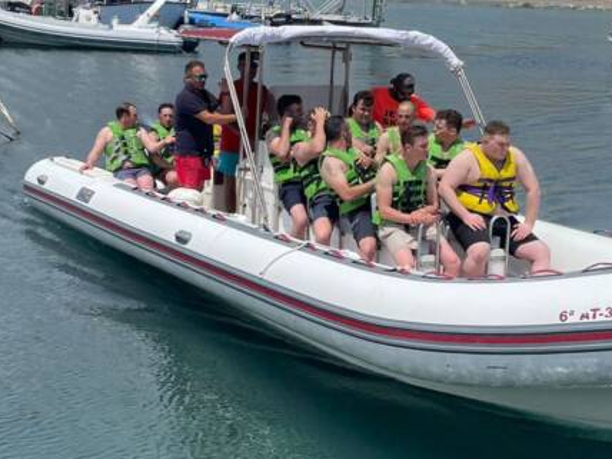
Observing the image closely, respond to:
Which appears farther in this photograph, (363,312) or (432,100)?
(432,100)

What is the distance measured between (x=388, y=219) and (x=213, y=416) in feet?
6.27

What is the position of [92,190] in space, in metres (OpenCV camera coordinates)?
(-2.21, -0.40, 11.28)

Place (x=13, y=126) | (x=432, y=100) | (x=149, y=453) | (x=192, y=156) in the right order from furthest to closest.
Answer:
1. (x=432, y=100)
2. (x=13, y=126)
3. (x=192, y=156)
4. (x=149, y=453)

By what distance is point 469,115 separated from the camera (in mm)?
23802

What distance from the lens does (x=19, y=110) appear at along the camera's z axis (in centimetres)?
2195

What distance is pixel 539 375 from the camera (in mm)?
6800

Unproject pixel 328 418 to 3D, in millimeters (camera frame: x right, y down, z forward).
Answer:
(158, 1345, 7695)

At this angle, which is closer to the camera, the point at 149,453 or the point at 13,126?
the point at 149,453

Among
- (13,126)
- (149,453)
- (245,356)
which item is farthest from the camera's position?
(13,126)

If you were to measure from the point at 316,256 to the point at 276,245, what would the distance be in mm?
534

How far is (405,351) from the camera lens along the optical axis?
7.24 m

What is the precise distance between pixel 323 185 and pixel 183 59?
2816 centimetres

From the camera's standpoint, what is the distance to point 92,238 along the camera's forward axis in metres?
11.6

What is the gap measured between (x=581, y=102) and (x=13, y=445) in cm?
2257

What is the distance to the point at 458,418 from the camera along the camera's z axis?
7675 millimetres

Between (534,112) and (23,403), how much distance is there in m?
18.7

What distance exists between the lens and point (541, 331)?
6645mm

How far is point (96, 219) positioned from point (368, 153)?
11.7 feet

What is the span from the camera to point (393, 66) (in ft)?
111

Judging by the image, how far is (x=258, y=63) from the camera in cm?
941

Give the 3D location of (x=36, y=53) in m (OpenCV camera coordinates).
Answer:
(-8.92, -5.82, 36.11)

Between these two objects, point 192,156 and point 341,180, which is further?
point 192,156
